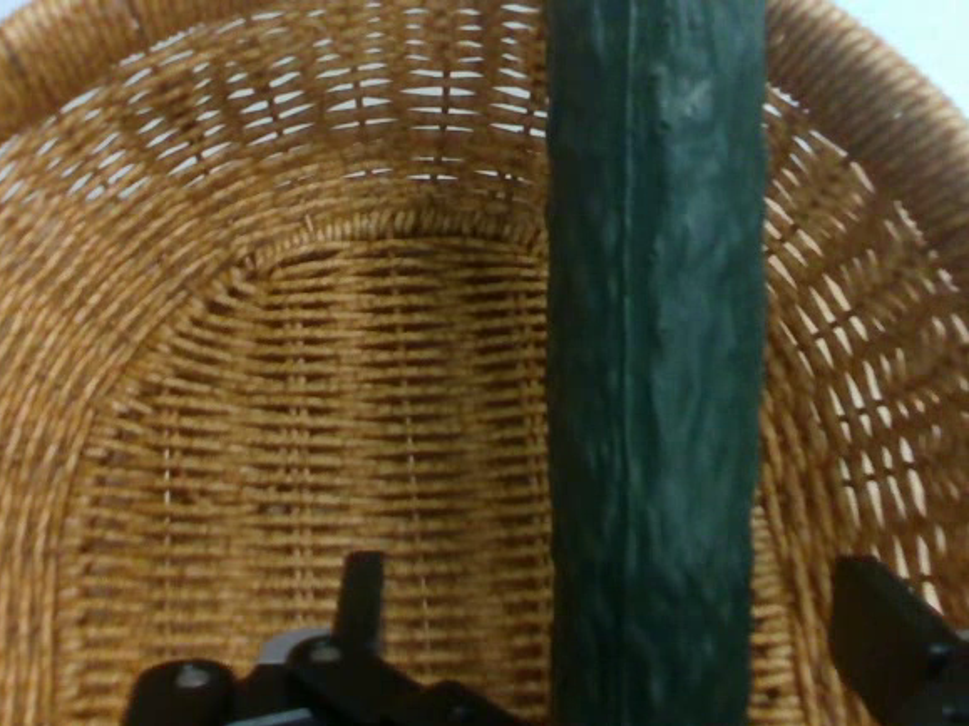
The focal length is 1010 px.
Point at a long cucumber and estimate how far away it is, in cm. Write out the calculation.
Position in the image: (655, 367)
Edges: (549, 369), (762, 369)
Size in pixels = 762 - 549 = 213 px
Real size ≈ 3.7 cm
Depth = focal length · real size / size in pixels = 1010 · 3.7 / 213 = 17.5 cm
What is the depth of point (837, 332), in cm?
23.2
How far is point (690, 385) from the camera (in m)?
0.170
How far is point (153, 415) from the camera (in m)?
0.265
